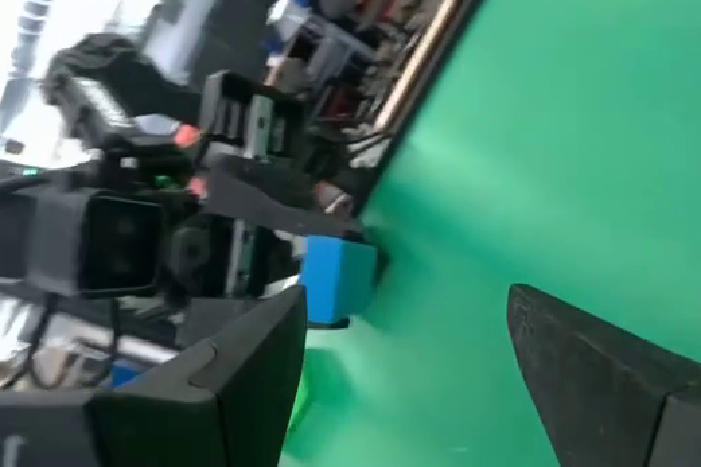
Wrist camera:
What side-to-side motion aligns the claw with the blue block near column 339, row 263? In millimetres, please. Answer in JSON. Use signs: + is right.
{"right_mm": -19}

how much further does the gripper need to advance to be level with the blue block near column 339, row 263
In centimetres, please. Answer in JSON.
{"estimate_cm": 4.4}

